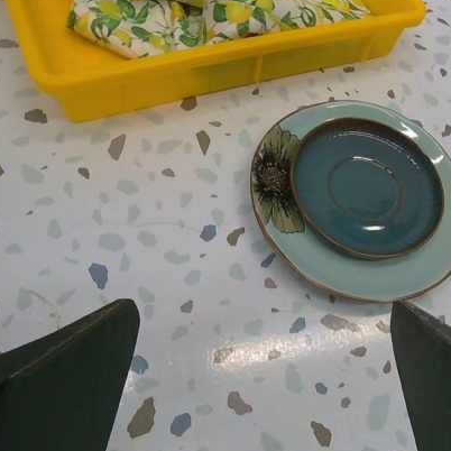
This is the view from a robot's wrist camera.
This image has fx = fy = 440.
Between the small dark teal plate near x=366, y=186 and the image centre, which has the larger pixel x-coordinate, the object or the centre?
A) the centre
B) the object
B) the object
Would it be wrong to say the part of the yellow tray near x=94, y=82 is in the left half of the picture?
A) no
B) yes
A) no
Splitting the image down the middle and listing items per half, on which half's list, right or left, does the small dark teal plate near x=366, y=186 not appear?
A) left
B) right
A) left
